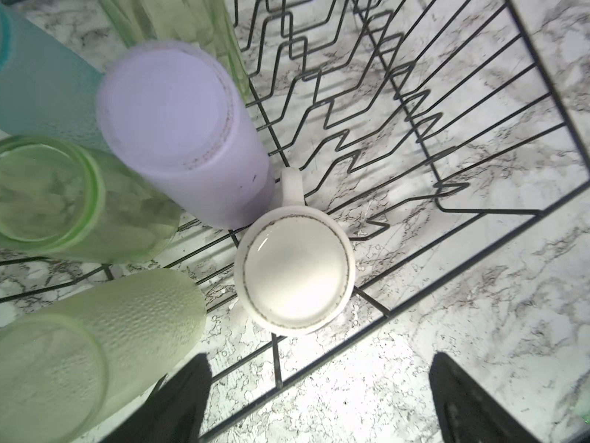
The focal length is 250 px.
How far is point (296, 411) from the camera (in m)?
0.259
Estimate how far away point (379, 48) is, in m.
0.303
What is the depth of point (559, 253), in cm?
32.4
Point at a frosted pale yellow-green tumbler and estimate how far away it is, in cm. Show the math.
Pixel: (107, 337)
Opposite edges: (52, 303), (114, 413)
Size in the image = sqrt((114 - 52)^2 + (413 - 303)^2) = 126 px
Physical size ≈ 5.5 cm
Depth = focal length * physical size / size in the image = 250 * 5.5 / 126 = 10.9 cm
